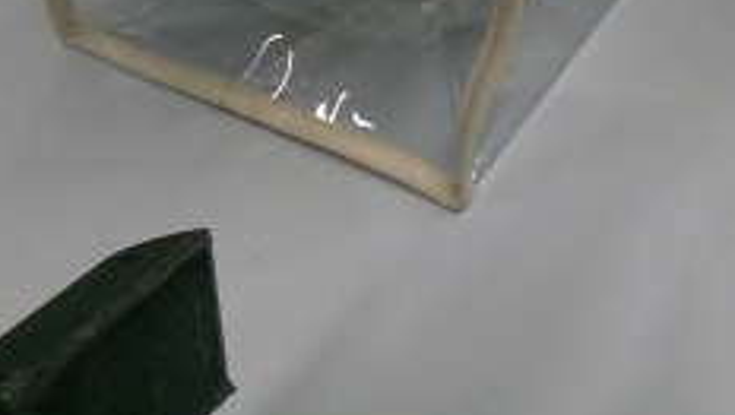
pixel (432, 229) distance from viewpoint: 24.2 centimetres
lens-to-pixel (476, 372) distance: 20.6 centimetres
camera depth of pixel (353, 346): 21.7 centimetres
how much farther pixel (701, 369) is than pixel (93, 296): 11.6 centimetres
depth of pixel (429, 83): 28.8 centimetres
